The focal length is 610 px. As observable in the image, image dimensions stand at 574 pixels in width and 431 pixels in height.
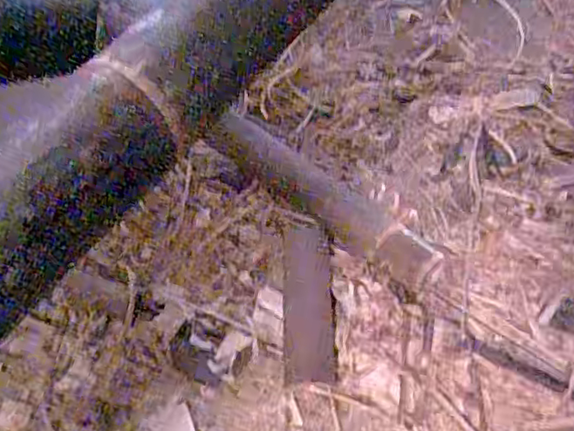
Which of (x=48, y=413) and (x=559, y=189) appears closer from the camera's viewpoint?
(x=48, y=413)

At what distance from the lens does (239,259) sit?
70.9 cm

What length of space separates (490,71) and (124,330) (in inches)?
24.77

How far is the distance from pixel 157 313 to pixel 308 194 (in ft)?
0.774

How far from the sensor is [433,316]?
642 mm

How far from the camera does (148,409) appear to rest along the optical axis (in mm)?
604

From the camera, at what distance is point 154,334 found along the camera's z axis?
0.649 meters

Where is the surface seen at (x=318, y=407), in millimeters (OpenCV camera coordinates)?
(31, 188, 598)

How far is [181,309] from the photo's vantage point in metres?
0.666

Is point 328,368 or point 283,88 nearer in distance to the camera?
point 328,368

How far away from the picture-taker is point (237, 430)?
591 mm

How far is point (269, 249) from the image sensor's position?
2.332ft

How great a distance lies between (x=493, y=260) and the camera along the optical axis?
68.7 cm

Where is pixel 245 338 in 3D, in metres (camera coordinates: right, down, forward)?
(-0.043, 0.128, 0.636)

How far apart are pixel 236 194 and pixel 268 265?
11.4 centimetres

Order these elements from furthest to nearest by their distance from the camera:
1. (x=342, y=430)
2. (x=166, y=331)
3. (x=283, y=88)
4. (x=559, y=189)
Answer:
(x=283, y=88)
(x=559, y=189)
(x=166, y=331)
(x=342, y=430)

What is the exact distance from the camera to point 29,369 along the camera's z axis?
64.8 centimetres

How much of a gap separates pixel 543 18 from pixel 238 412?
0.766 m

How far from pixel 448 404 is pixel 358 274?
6.28 inches

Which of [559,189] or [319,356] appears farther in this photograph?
[559,189]

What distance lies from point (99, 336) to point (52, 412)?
0.291 ft

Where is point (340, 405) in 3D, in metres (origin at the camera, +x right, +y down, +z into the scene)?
(0.053, 0.186, 0.597)

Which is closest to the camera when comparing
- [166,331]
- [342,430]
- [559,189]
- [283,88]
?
[342,430]
